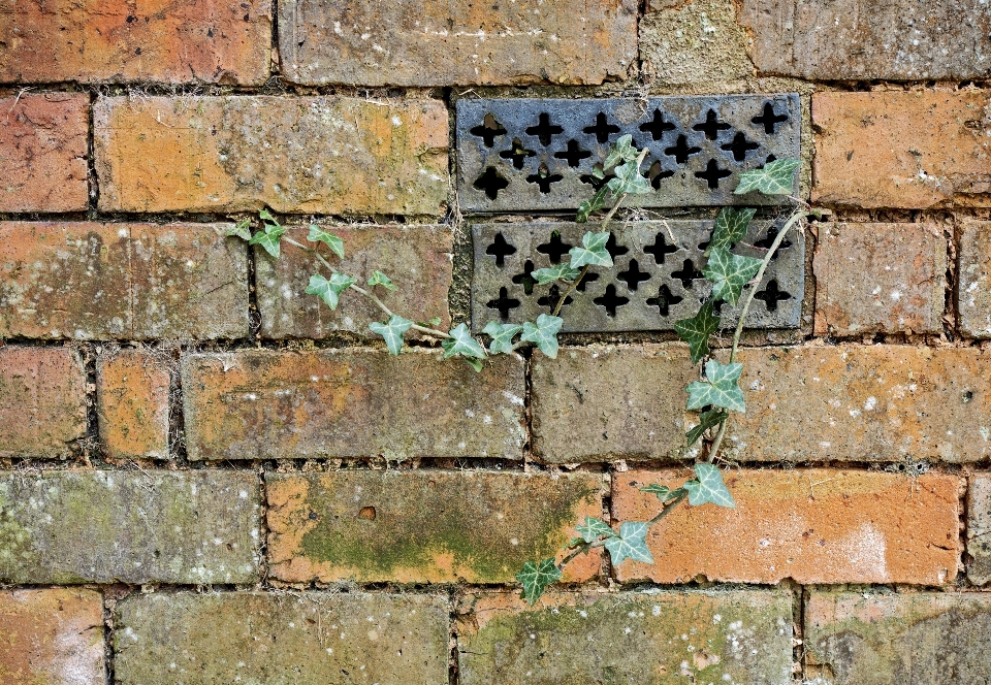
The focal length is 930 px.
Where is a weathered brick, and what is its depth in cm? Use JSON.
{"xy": [269, 155], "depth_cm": 59.4}
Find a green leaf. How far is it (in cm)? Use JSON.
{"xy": [770, 177], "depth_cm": 57.5}
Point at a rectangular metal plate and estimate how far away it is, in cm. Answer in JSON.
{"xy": [586, 133], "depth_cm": 59.8}
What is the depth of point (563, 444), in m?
0.60
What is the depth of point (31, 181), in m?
0.59
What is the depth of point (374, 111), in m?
0.59
